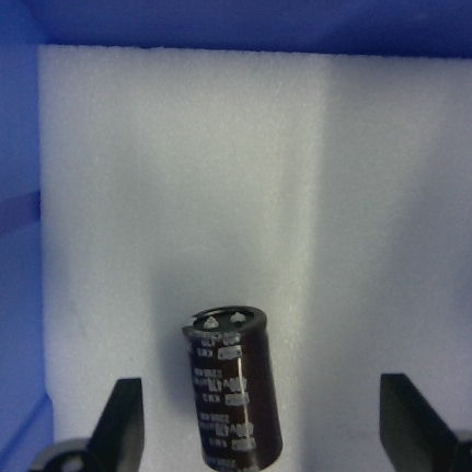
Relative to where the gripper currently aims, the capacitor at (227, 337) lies 1.0 centimeters left and 1.0 centimeters up.
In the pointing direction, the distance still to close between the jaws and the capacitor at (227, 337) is 2.5 centimeters.
